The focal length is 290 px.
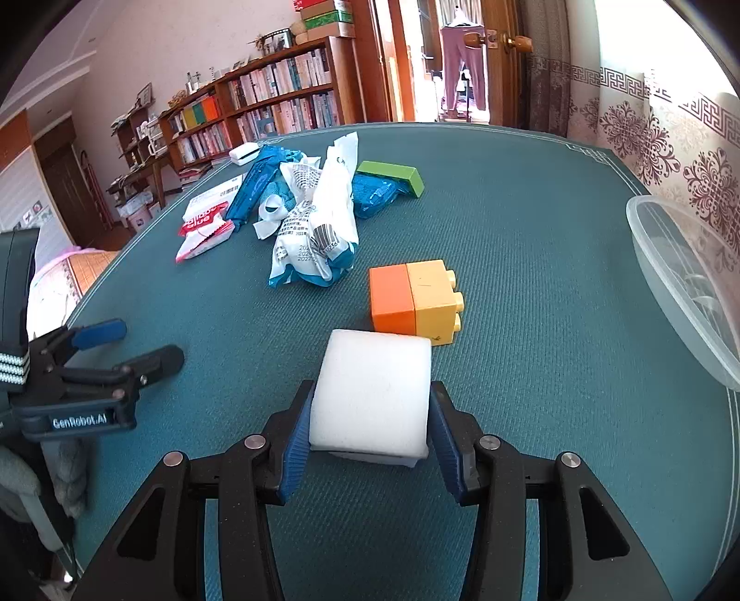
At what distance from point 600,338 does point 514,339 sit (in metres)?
0.059

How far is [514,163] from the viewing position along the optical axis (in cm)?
28.4

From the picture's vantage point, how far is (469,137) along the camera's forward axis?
1.175ft

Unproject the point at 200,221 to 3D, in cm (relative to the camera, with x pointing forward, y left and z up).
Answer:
(24.6, 17.7, 9.5)

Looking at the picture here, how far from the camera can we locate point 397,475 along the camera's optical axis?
0.349 feet

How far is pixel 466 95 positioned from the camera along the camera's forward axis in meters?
2.129

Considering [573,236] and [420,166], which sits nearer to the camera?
[573,236]

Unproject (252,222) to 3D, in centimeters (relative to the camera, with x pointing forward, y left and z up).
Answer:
(26.7, 12.2, 9.4)

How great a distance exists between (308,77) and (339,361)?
158.7 centimetres

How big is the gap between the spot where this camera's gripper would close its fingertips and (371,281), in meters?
0.052

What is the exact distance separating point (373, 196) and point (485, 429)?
0.186 meters

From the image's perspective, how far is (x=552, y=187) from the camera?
0.239m

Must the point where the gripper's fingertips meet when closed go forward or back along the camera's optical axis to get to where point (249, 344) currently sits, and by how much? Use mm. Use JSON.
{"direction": "forward", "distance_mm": 35}

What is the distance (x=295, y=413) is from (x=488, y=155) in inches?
14.41

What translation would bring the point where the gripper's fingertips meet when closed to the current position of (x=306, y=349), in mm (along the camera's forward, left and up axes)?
(27, 37, 16)

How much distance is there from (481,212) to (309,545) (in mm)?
256

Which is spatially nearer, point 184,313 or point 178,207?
point 184,313

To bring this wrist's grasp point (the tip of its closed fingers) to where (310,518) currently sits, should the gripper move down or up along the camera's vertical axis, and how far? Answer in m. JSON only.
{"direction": "down", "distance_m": 0.051}

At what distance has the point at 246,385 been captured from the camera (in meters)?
0.145

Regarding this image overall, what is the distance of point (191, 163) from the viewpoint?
5.512 feet

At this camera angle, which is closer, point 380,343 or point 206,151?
point 380,343

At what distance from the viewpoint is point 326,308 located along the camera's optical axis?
0.568ft

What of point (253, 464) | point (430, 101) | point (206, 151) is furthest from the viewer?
point (430, 101)

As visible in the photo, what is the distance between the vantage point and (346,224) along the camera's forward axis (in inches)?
6.51

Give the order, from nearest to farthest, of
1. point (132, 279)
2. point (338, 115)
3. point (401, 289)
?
1. point (401, 289)
2. point (132, 279)
3. point (338, 115)

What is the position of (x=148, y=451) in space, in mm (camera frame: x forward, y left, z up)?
(120, 138, -86)

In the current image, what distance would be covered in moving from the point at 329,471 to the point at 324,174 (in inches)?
7.19
